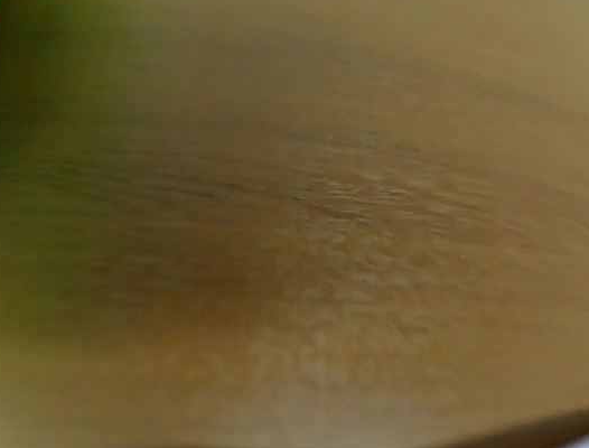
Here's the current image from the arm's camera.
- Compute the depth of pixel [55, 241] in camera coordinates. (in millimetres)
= 138
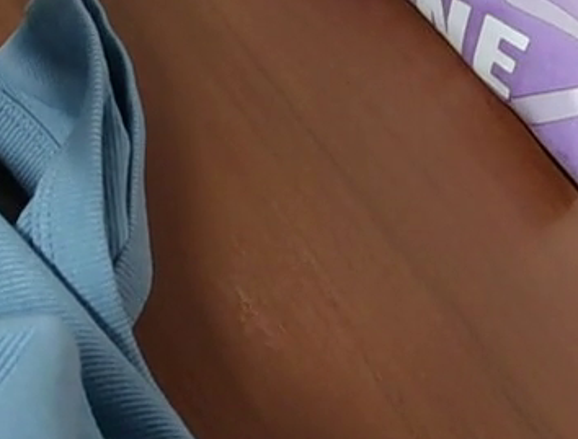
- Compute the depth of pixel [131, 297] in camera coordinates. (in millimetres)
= 197
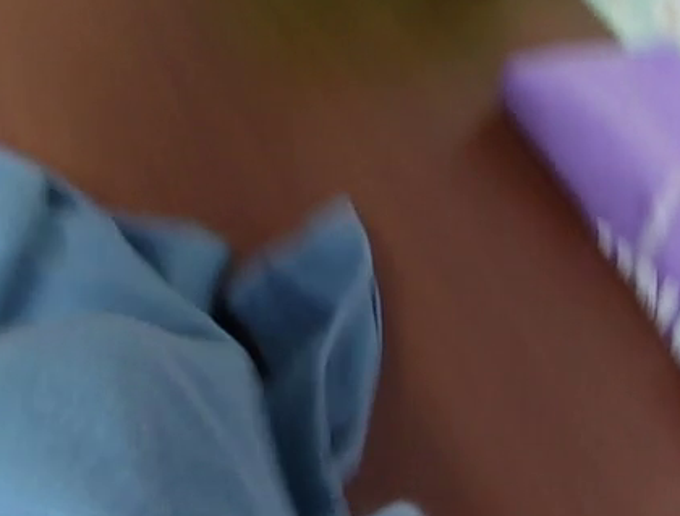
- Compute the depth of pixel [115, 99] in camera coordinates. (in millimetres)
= 318
